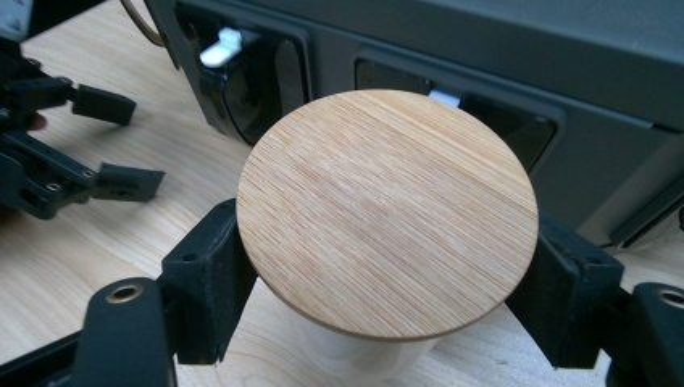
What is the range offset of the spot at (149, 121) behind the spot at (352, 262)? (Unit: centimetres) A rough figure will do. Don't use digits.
twenty-three centimetres
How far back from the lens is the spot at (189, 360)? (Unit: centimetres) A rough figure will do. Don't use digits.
seven centimetres
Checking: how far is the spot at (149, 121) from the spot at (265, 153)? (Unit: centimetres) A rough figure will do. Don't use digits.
twenty-six centimetres
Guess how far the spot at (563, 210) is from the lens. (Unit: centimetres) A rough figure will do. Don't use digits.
fifteen centimetres
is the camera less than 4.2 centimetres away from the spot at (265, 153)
no
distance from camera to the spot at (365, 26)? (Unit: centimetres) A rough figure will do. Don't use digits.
fourteen centimetres
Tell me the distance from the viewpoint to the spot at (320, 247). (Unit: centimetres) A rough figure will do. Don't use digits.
seven centimetres
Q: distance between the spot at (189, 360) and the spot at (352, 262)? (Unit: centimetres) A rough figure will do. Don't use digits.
four centimetres
